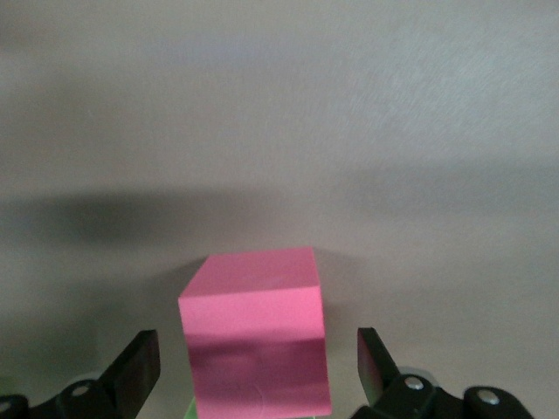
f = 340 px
**Question:** What margin of depth does pixel (x=340, y=105) have over the red block at pixel (x=254, y=336)? Use centimetres. Roughly is fine. Reply in plain English.
**Answer:** Around 4 cm, I think.

**Question:** Give me the depth of pixel (x=44, y=377). Use centimetres. Roughly is fine. Reply in plain English.
**Answer:** 21 cm, roughly.

**Question:** Can you estimate how far the red block at pixel (x=254, y=336) is from pixel (x=24, y=369)? Use centimetres. Roughly is fine. Reply in plain English.
**Answer:** I get 17 cm.

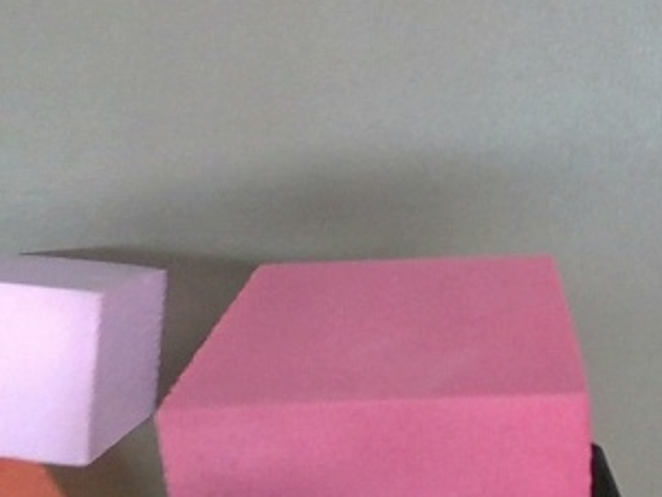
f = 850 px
**Question:** What margin of depth does pixel (x=23, y=188) have over pixel (x=14, y=308)? Use centimetres. Roughly is fine. Reply in plain English.
**Answer:** Around 6 cm, I think.

**Question:** Give me the depth of pixel (x=258, y=139). Use centimetres. Roughly is fine. Reply in plain English.
**Answer:** 34 cm, roughly.

**Question:** Can you estimate how far the red block at pixel (x=381, y=454) is from pixel (x=117, y=177)? Use centimetres. Roughly is fine. Reply in plain English.
**Answer:** I get 26 cm.

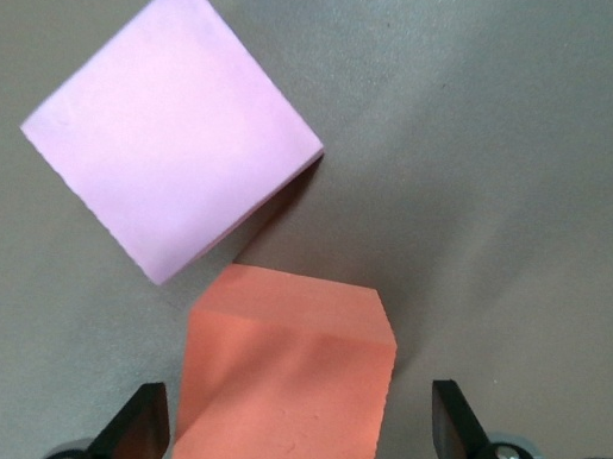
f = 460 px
**Question:** Give me the depth of the orange block at pixel (x=282, y=391). Use centimetres. Roughly is fine. Reply in plain English.
**Answer:** 14 cm, roughly.

**Question:** Can you estimate how far pixel (x=488, y=88) is from the orange block at pixel (x=282, y=391)? Use centimetres. Roughly is fine. Reply in plain English.
**Answer:** I get 14 cm.

